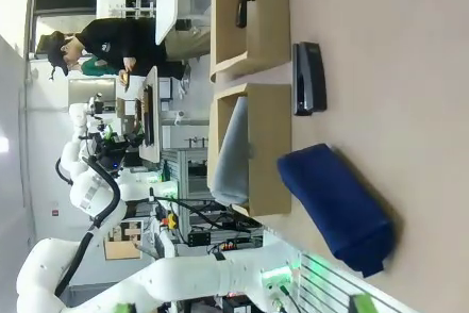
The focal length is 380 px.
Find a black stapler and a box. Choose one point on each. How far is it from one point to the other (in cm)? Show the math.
Black stapler: pixel (310, 93), depth ≈ 55.6 cm
Box: pixel (269, 102), depth ≈ 65.6 cm
Gap across the image ≈ 5.1 cm
Depth gap = 65.6 - 55.6 = 10.0 cm
Straight-line distance = √(gap across the image² + depth gap²) = √(5.1² + 10.0²) = 11.2 cm
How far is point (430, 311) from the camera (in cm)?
38.4
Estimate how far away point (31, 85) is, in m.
4.886
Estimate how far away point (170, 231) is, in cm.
269.9
